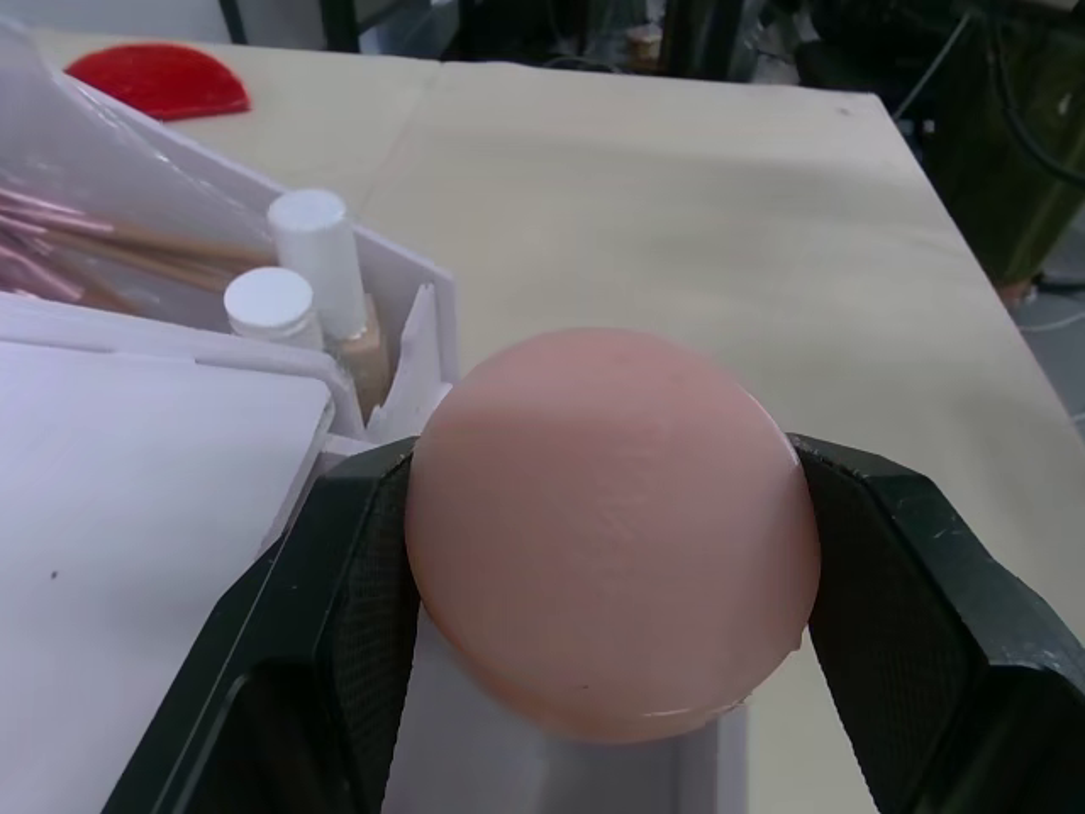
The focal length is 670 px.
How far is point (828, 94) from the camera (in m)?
0.625
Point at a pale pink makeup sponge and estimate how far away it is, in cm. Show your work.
Pixel: (612, 533)
Opposite edges: (493, 358), (729, 705)
Size in pixels = sqrt((729 - 493)^2 + (705 - 358)^2) = 420 px
Actual size: about 5.5 cm
Distance = focal length * actual size / size in pixels = 670 * 5.5 / 420 = 8.8 cm
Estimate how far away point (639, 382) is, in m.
0.095
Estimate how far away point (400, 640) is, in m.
0.084
